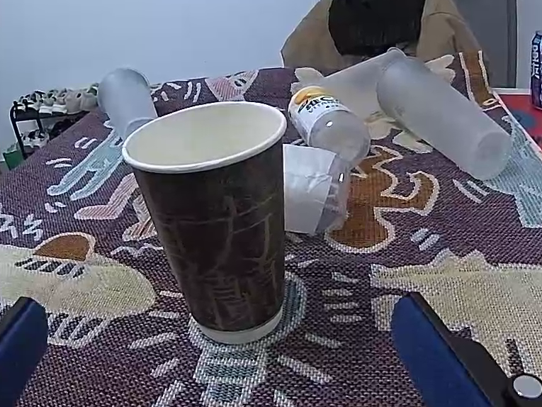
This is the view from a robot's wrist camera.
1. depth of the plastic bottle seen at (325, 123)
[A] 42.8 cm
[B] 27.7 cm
[A] 42.8 cm
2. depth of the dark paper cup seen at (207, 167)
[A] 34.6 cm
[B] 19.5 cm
[B] 19.5 cm
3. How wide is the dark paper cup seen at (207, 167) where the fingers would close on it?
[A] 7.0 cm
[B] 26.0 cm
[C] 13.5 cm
[A] 7.0 cm
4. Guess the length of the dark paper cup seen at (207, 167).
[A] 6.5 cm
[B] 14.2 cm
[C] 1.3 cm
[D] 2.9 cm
[B] 14.2 cm
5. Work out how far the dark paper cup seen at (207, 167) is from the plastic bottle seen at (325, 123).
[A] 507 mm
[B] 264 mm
[B] 264 mm
